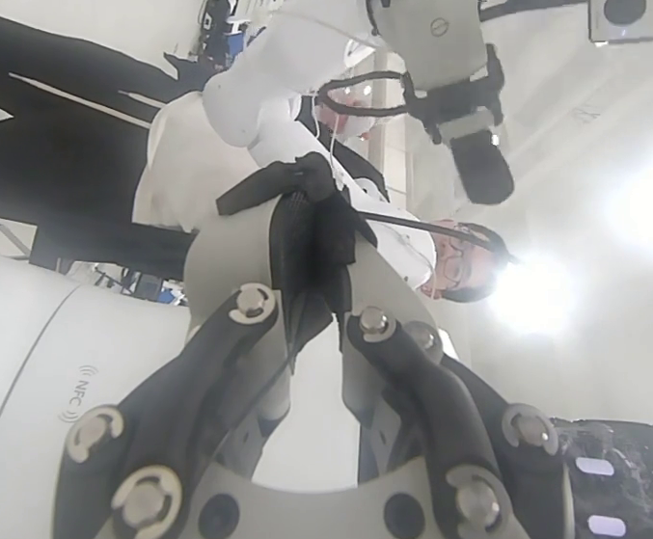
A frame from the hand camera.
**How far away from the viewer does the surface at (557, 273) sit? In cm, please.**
445.0 cm

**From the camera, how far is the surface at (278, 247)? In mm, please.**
112 mm

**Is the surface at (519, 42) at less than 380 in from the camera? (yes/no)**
yes

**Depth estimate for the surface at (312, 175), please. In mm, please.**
125 mm

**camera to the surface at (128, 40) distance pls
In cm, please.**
281.5 cm

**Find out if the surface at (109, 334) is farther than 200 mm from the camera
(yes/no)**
yes

